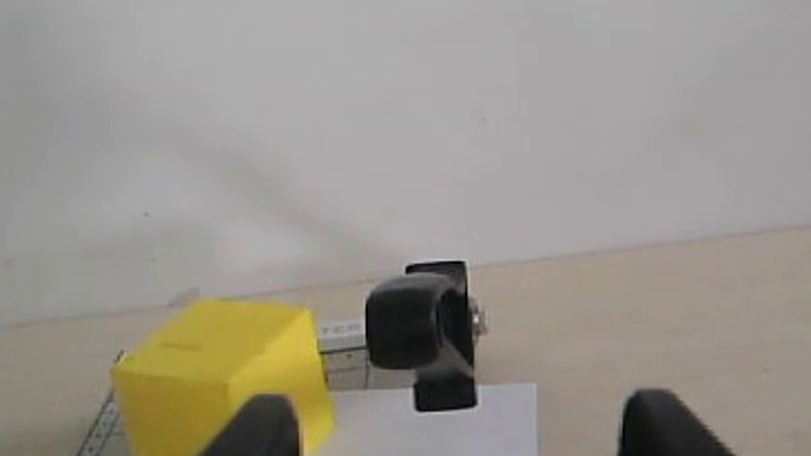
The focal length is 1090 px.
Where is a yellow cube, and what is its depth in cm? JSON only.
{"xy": [224, 355], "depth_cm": 44.5}
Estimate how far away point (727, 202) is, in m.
0.694
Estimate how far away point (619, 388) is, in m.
0.565
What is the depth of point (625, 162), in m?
0.682
